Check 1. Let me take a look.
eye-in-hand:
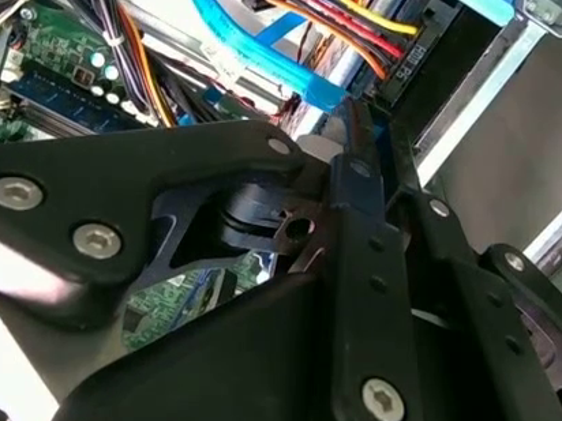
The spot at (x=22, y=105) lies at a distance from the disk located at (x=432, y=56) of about 25 cm.
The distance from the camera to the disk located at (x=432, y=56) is 15 cm.
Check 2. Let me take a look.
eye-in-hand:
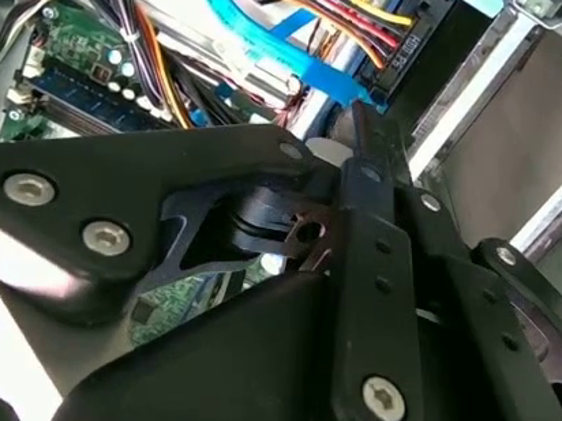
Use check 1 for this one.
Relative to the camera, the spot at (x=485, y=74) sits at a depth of 15 cm.
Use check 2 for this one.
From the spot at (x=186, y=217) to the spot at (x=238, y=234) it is 2 cm.
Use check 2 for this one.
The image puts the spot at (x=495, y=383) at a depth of 8 cm.
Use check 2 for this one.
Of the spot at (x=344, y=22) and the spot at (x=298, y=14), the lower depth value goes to the spot at (x=344, y=22).
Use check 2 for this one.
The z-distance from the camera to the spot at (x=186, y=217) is 10 cm.
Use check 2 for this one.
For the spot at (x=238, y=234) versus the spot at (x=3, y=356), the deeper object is the spot at (x=238, y=234).
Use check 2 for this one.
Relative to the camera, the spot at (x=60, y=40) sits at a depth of 32 cm.
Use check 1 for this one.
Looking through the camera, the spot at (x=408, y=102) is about 16 cm away.
